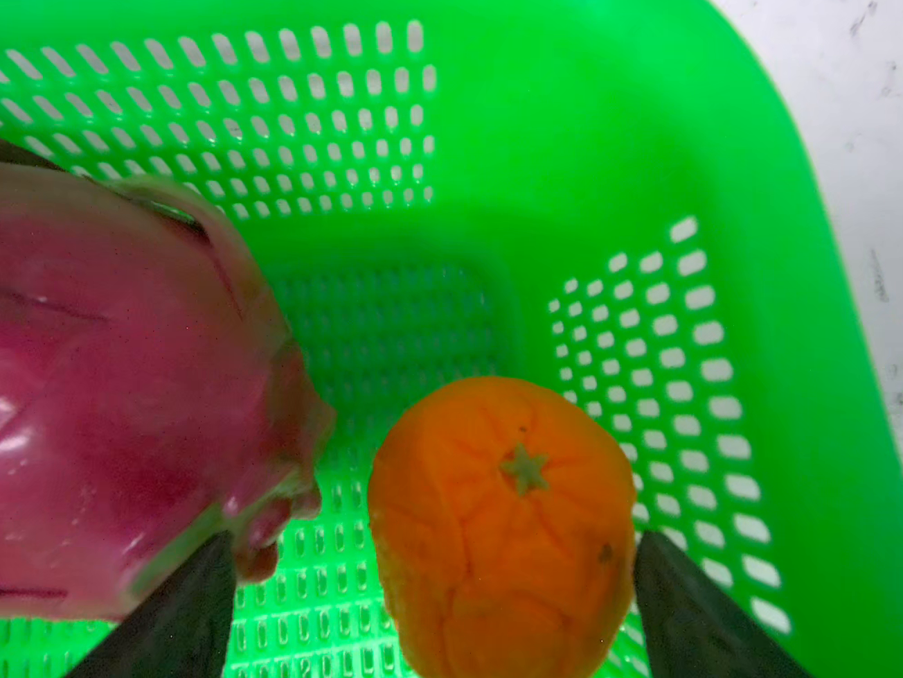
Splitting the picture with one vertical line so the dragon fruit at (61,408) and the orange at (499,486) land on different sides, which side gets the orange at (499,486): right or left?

Right

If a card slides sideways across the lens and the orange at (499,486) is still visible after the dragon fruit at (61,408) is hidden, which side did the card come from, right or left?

Left

